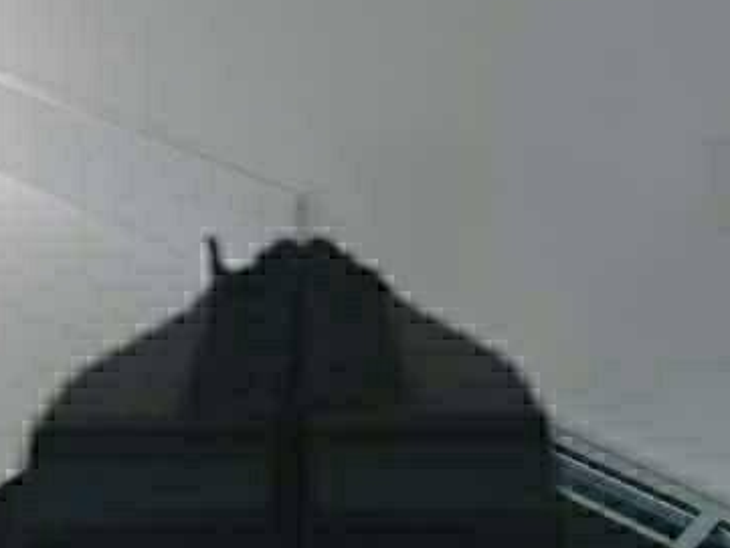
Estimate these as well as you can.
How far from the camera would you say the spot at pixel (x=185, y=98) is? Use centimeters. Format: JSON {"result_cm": 98.8}
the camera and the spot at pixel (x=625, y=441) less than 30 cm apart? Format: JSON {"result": false}
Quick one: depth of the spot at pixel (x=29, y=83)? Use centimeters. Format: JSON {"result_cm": 111.4}
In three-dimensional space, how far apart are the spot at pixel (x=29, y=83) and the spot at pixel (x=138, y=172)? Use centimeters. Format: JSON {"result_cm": 14.9}
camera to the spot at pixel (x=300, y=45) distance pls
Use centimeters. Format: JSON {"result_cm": 89.2}
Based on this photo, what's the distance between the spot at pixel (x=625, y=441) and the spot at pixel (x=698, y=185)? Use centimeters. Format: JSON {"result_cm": 18.3}
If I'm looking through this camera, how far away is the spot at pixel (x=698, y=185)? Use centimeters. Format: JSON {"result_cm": 73.1}
